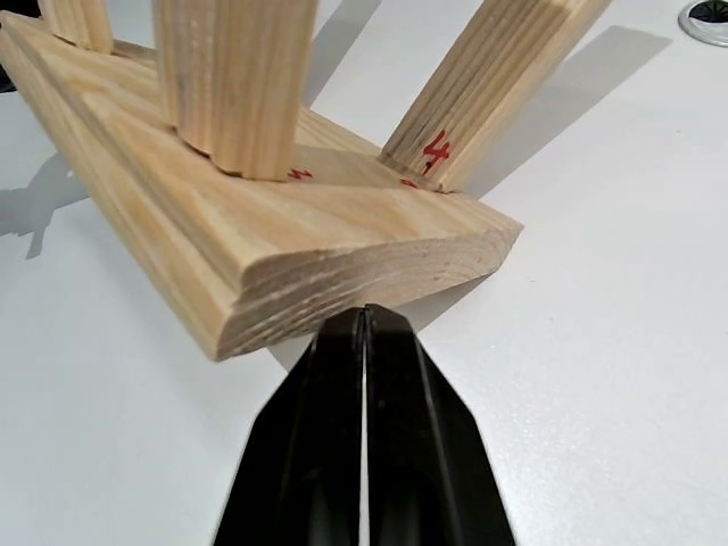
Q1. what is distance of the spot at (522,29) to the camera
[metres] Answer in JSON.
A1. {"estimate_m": 0.136}

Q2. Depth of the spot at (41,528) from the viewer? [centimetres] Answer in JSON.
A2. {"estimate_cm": 17.0}

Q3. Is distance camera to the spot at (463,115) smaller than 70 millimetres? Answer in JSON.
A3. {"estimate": false}

